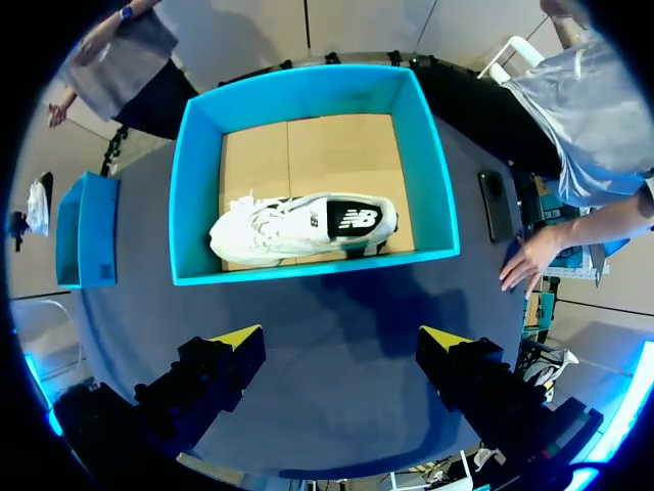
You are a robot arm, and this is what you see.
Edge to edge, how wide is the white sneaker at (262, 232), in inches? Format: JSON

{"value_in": 3.1}

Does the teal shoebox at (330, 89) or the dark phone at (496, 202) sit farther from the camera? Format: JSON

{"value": "dark phone"}

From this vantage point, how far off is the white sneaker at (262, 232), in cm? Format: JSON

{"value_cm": 27.4}

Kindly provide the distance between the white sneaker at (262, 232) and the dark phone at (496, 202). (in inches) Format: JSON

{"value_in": 18.5}

